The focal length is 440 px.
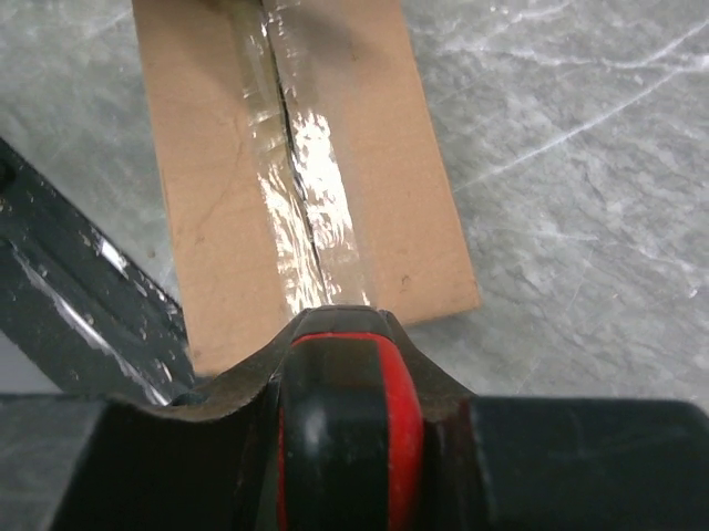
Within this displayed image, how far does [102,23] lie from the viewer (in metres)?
0.385

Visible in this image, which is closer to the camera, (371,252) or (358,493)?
(358,493)

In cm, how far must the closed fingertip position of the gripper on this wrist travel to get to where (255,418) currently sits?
8.3

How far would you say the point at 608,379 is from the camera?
1.102 feet

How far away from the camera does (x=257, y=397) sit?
75 millimetres

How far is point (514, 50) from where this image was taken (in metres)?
0.357

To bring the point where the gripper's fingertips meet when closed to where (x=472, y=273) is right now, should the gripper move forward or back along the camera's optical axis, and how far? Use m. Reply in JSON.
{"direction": "forward", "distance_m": 0.096}

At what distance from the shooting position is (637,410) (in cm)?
3.3

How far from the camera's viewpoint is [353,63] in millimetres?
259

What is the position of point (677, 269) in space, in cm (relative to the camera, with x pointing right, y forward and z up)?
(24.6, 33.7, -0.5)

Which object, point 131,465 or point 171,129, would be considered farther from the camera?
point 171,129

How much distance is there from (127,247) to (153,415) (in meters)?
0.377

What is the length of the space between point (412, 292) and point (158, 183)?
253 millimetres

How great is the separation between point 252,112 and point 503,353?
254mm

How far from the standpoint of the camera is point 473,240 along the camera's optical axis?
1.147ft

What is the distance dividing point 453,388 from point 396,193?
18.2 cm

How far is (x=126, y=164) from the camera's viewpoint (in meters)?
0.375

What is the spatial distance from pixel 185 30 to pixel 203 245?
0.136m

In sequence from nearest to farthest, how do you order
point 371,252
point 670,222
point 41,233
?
point 371,252 → point 670,222 → point 41,233

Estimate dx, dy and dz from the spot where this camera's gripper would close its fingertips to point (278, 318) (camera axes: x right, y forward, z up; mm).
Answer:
(-43, 101, -13)

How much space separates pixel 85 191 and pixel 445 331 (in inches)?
13.01

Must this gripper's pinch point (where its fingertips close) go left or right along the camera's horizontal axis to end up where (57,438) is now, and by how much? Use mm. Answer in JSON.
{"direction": "left", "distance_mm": 17}

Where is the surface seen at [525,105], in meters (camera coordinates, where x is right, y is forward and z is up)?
(0.133, 0.353, 0.128)

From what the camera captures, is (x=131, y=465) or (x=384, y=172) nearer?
(x=131, y=465)

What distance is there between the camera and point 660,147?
0.344 metres

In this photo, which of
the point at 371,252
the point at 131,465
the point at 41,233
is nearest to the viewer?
the point at 131,465

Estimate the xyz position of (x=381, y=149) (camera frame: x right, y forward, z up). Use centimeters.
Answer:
(1.1, 25.5, 6.6)
